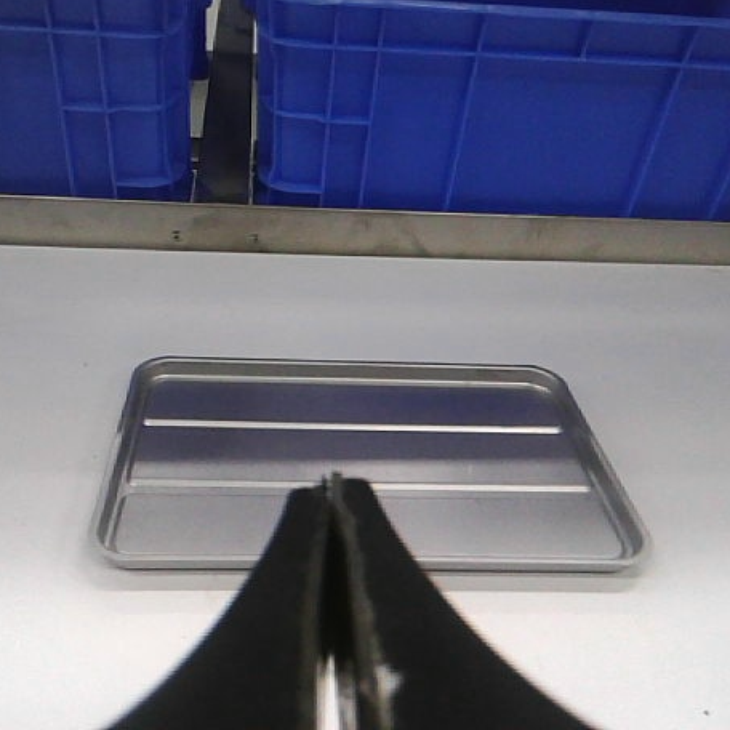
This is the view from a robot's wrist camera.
1. Figure out the distance from the fingertips to the tray located at (484, 461). (Unit: centimeters)
28.7
